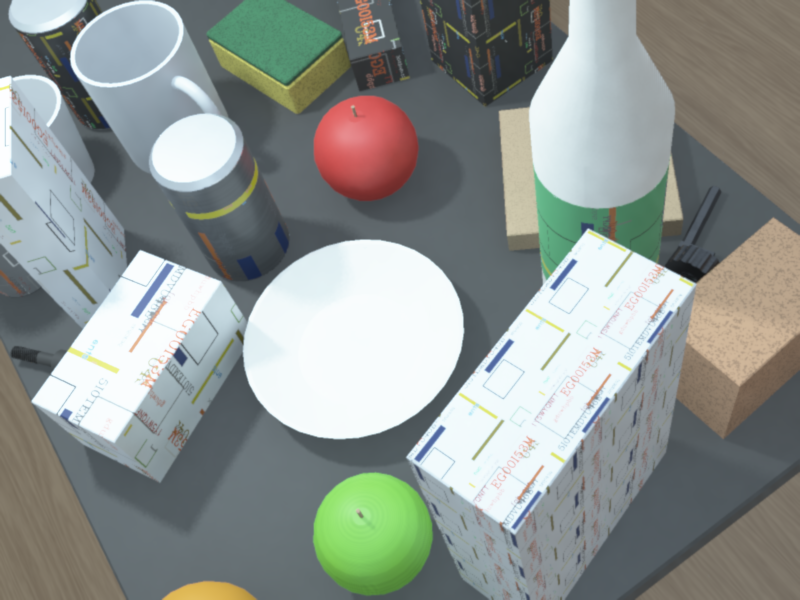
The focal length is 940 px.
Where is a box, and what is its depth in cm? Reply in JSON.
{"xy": [558, 423], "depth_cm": 39.4}
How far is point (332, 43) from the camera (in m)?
0.774
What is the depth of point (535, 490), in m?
0.381
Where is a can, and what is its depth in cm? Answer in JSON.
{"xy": [220, 196], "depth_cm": 62.4}
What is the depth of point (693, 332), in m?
0.542
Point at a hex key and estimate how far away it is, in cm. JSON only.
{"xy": [701, 218], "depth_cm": 66.3}
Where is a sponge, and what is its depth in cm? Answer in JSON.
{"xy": [280, 51], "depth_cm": 77.7}
